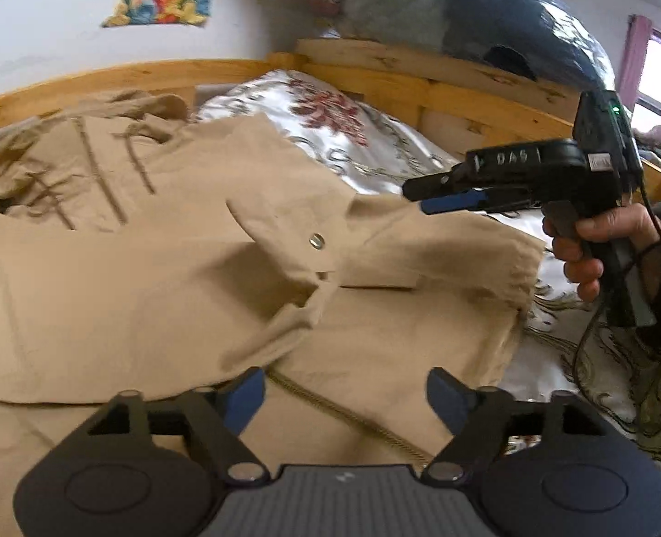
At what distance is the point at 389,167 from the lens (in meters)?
0.554

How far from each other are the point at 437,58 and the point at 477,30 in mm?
100

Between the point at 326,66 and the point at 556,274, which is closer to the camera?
the point at 556,274

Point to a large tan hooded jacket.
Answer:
[168, 267]

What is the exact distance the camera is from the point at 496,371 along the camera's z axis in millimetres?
215

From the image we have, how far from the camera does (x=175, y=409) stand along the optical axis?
8.1 centimetres

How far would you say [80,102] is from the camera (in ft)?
1.294

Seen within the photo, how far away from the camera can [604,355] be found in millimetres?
210

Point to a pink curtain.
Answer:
(636, 56)

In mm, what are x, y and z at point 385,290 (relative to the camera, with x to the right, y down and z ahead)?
(47, 19, 292)

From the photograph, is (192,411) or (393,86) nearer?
(192,411)

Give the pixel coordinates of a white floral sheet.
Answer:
(342, 124)

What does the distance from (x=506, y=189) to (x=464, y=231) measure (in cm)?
14.9

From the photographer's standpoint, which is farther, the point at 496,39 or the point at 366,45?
the point at 366,45

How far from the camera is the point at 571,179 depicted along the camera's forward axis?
0.155m

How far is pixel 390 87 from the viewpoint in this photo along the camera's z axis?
59.3cm

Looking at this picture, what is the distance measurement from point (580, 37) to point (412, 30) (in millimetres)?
294

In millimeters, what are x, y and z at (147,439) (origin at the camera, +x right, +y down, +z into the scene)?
(-45, 40, 67)

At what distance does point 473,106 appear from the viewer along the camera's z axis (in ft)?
1.663

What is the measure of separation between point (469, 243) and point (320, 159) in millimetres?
294
